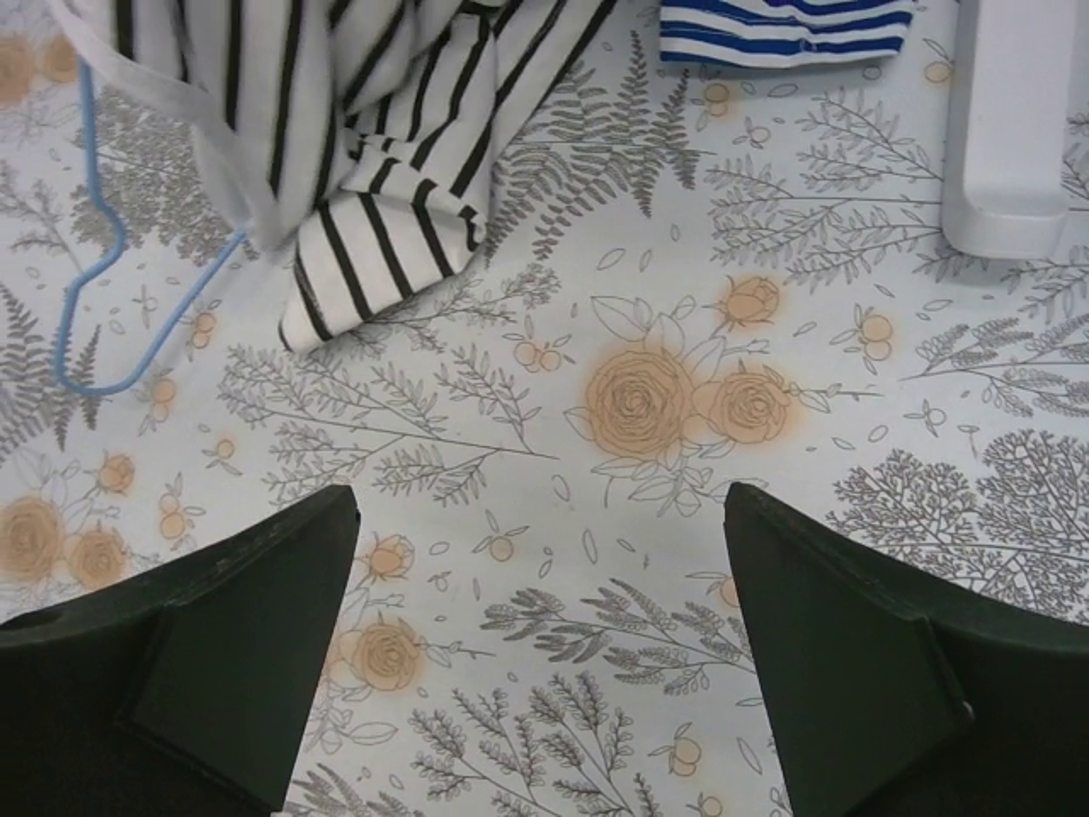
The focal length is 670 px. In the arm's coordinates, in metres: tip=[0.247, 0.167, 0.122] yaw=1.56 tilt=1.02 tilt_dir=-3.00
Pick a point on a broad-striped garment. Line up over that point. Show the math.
Broad-striped garment: pixel (732, 33)
Where the gripper would land: (608, 502)
Offset right in the image ≈ 0.049 m
Offset up in the image ≈ 0.164 m
Image right, in the arm's axes = (cos(yaw), sin(yaw)) = (cos(1.56), sin(1.56)) = (0.011, 1.000)
Image up, in the arm's axes = (-sin(yaw), cos(yaw)) = (-1.000, 0.011)
Move = offset right * image right + offset up * image up = 0.049 * (0.011, 1.000) + 0.164 * (-1.000, 0.011) = (-0.163, 0.051) m
New position = tip + move = (0.247, 0.167) + (-0.163, 0.051) = (0.084, 0.218) m
Distance to move = sqrt((-0.163)^2 + 0.051^2) = 0.171 m
Lined up already (within 0.02 m)? 0.171 >= 0.02, so no
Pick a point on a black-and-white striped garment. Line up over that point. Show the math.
Black-and-white striped garment: pixel (353, 119)
Where the gripper would land: (608, 502)
Offset right in the image ≈ -0.105 m
Offset up in the image ≈ 0.159 m
Image right, in the arm's axes = (cos(yaw), sin(yaw)) = (cos(1.56), sin(1.56)) = (0.011, 1.000)
Image up, in the arm's axes = (-sin(yaw), cos(yaw)) = (-1.000, 0.011)
Move = offset right * image right + offset up * image up = -0.105 * (0.011, 1.000) + 0.159 * (-1.000, 0.011) = (-0.160, -0.103) m
New position = tip + move = (0.247, 0.167) + (-0.160, -0.103) = (0.087, 0.064) m
Distance to move = sqrt((-0.160)^2 + (-0.103)^2) = 0.190 m
Lined up already (within 0.02 m)? 0.190 >= 0.02, so no
